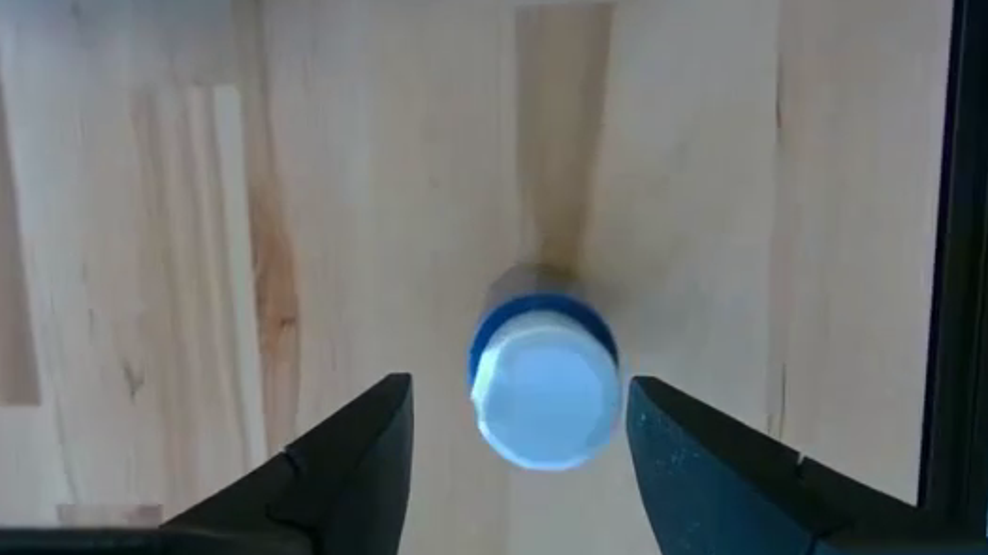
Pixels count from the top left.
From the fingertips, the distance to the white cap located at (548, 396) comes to 0.006 metres.
